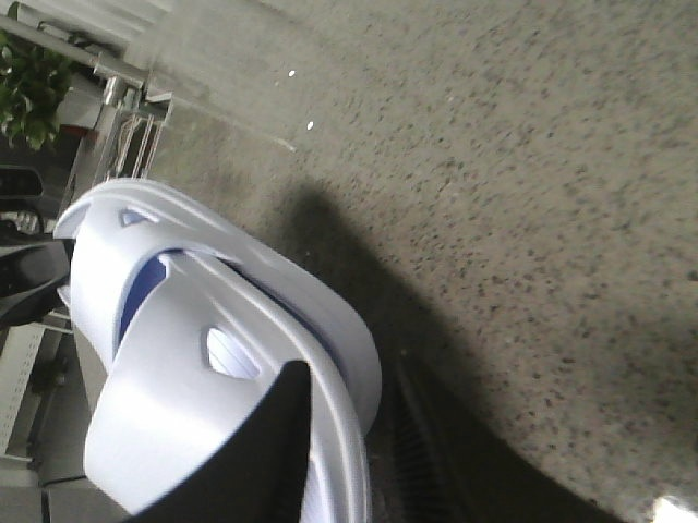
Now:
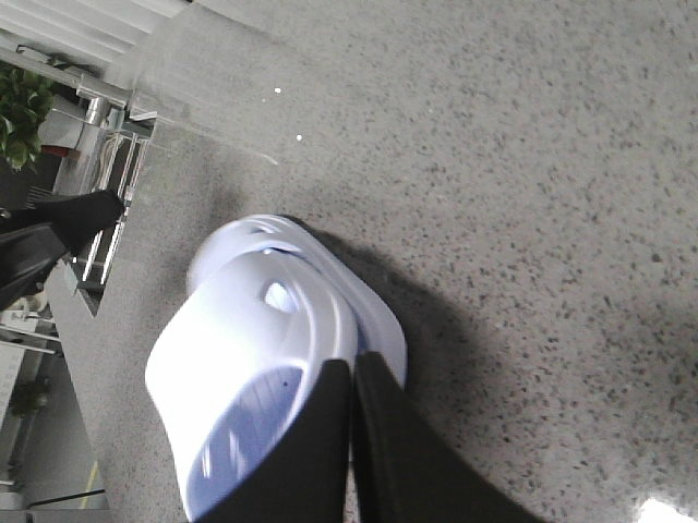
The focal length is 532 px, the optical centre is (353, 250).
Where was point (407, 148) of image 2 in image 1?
[422, 140]
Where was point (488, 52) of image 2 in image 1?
[518, 35]
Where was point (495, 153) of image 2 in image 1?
[519, 148]
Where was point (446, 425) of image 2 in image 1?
hidden
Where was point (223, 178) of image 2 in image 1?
[232, 165]
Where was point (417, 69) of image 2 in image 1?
[437, 54]
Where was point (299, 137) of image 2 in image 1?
[310, 124]
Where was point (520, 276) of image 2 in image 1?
[537, 287]
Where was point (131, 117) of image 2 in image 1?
[147, 98]
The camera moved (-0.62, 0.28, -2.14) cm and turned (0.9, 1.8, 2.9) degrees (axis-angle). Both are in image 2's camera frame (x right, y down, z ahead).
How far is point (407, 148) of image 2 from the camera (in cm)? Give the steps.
In image 1: (422, 140)
Lens distortion: small
With the camera's turn undone = (422, 140) rotated by (-0.9, -1.8, -2.9) degrees = (399, 146)
Shift in x = 399 - 407 = -8 px, too small to triangulate
Depth ≈ 30.5 cm
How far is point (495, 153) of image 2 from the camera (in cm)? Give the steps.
In image 1: (519, 148)
Lens distortion: small
With the camera's turn undone = (519, 148) rotated by (-0.9, -1.8, -2.9) degrees = (495, 150)
Shift in y = 150 - 153 = -3 px, too small to triangulate
Depth ≈ 25.0 cm
